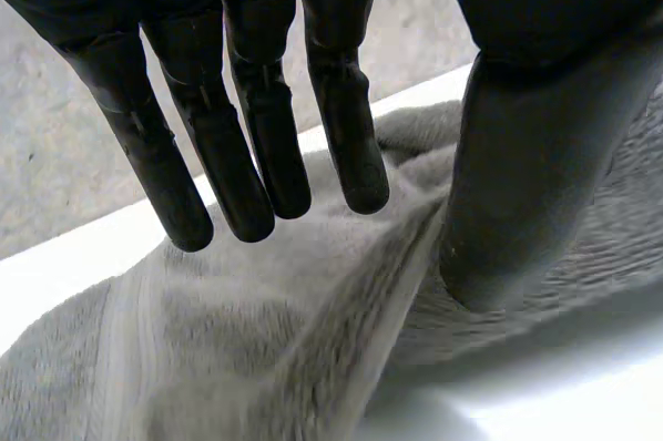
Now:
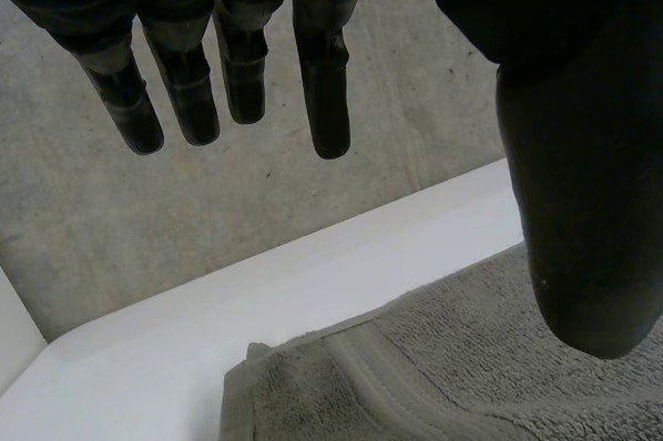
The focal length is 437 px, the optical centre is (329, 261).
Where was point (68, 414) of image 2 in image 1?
out of view
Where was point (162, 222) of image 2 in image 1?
out of view
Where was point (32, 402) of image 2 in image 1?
out of view
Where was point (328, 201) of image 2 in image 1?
[113, 182]
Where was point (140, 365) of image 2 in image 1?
out of view
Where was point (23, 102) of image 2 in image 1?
out of view
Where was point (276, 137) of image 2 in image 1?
[35, 112]
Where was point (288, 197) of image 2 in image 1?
[62, 181]
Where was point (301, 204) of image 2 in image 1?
[79, 188]
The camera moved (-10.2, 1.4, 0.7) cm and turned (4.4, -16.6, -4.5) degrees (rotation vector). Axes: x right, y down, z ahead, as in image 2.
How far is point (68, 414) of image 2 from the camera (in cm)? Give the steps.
Same point in image 1: out of view, so can't triangulate
Depth by eye ≈ 34.5 cm
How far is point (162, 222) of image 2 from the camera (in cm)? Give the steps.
Same point in image 1: out of view, so can't triangulate
Depth by eye ≈ 58.8 cm
